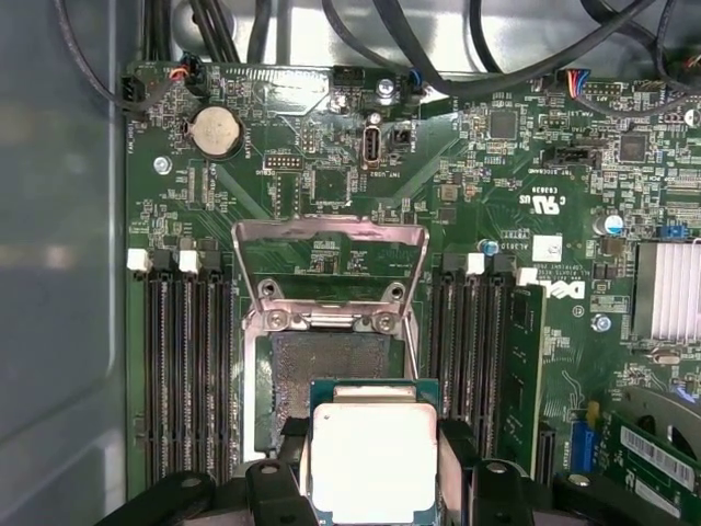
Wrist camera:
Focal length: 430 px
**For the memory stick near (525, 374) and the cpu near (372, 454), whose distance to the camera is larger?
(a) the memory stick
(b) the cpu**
a

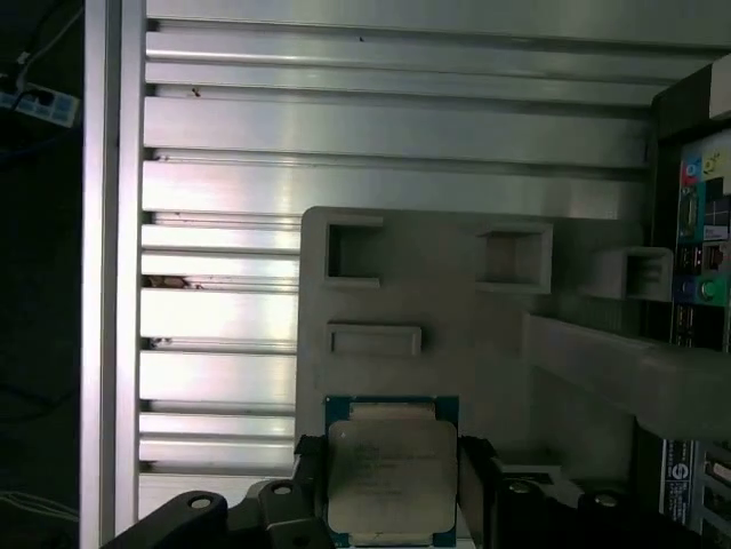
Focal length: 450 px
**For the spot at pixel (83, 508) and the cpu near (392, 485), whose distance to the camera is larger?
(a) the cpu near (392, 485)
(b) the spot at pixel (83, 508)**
b

